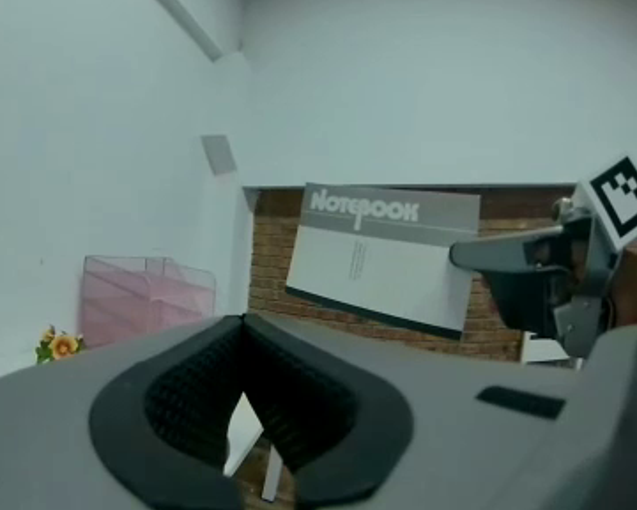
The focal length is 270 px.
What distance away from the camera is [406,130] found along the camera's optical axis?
1144 millimetres

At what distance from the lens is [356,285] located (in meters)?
0.311

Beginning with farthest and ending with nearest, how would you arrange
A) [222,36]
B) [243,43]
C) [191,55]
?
[243,43] → [222,36] → [191,55]

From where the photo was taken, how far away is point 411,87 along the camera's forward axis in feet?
3.701

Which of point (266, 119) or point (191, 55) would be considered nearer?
point (191, 55)

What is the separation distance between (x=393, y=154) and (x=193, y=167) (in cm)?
91.1

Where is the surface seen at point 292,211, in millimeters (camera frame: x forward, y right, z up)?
(1377, -128, 223)

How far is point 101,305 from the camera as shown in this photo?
527mm

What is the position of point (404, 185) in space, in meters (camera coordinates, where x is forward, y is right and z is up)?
(1.159, 0.382, 0.291)

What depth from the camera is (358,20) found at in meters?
1.132

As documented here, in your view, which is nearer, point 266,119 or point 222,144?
point 222,144

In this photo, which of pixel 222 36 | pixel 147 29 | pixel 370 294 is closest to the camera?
pixel 370 294

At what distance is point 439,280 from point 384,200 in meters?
0.101

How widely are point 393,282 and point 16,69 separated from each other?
34.60 inches

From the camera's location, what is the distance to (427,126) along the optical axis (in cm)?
113.0

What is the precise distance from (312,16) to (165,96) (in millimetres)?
1012

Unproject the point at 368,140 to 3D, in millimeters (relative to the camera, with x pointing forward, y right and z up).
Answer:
(1166, 248, 506)

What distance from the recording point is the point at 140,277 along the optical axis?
47.4cm

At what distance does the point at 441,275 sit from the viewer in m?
0.270

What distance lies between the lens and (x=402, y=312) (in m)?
0.286

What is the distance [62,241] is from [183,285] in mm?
364

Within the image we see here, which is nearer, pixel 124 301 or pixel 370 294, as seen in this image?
pixel 370 294

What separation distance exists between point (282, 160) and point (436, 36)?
1.043 meters
